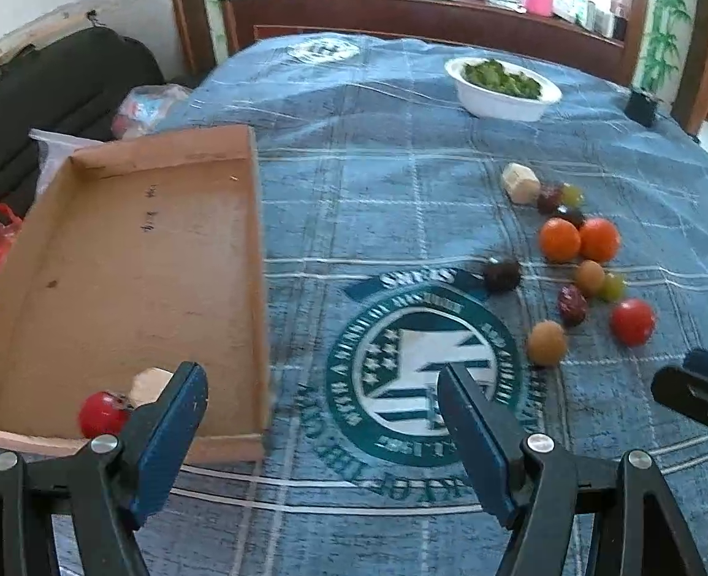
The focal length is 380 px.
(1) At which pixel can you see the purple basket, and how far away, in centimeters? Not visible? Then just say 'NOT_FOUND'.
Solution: NOT_FOUND
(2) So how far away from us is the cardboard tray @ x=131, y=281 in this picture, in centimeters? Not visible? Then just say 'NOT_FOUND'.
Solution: approximately 23.9 centimetres
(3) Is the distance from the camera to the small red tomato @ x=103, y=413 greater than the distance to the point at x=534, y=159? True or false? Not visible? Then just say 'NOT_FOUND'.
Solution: false
